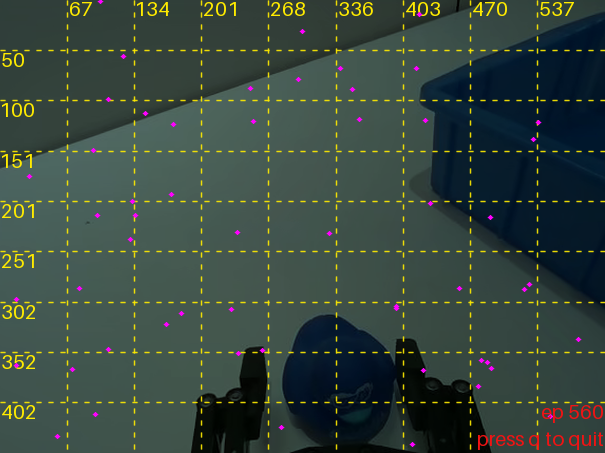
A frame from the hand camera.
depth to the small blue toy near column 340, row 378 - 145mm
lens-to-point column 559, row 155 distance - 172mm
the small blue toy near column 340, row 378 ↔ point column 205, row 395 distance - 54mm
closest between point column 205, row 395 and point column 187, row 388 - Point column 205, row 395
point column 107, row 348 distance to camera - 213mm
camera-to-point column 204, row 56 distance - 416mm
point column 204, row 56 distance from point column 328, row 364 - 363mm
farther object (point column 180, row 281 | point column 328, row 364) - Point column 180, row 281
